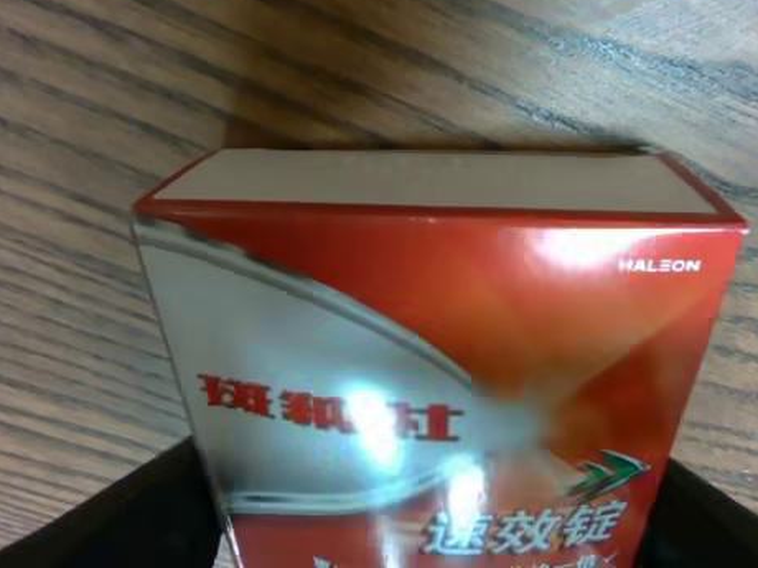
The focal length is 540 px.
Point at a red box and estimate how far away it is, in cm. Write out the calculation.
Position in the image: (439, 310)
Endpoints: (173, 358), (701, 358)
Size in pixels = 701 - 173 = 528 px
Real size ≈ 6.5 cm
Distance = focal length × real size / size in pixels = 540 × 6.5 / 528 = 6.6 cm
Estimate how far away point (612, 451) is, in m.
0.07
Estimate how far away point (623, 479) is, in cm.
7.3
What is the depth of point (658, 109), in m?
0.08
